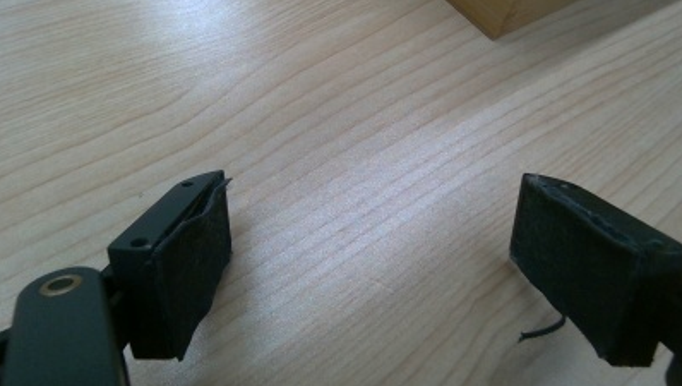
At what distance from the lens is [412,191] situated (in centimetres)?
11.8

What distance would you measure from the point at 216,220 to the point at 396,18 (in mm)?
117

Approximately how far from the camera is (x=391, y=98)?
134 millimetres

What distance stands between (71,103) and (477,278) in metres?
0.145

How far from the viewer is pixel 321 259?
0.107m

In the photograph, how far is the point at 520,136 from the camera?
130 mm

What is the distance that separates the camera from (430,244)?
11.1cm

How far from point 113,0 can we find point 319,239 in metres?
0.134

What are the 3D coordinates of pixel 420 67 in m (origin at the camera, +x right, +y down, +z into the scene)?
(0.030, -0.048, 0.141)

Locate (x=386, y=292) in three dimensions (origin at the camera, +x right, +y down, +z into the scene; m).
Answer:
(0.013, 0.028, 0.104)

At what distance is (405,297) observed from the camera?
0.341ft

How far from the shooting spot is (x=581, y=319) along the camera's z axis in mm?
73

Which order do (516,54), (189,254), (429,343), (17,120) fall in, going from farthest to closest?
(516,54)
(17,120)
(429,343)
(189,254)

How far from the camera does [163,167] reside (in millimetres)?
118

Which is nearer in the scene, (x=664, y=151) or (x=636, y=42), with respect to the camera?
(x=664, y=151)

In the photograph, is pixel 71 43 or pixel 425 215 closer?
pixel 425 215

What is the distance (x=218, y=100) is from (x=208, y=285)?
0.247ft

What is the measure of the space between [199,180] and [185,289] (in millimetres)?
25

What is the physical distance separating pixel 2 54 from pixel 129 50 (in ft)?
0.150

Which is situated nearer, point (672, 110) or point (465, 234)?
point (465, 234)

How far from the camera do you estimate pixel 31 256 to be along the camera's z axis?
0.103 m

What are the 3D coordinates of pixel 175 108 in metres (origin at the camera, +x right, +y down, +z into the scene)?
(-0.058, -0.029, 0.128)

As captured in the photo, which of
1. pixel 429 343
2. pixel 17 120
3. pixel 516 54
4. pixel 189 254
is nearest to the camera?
pixel 189 254
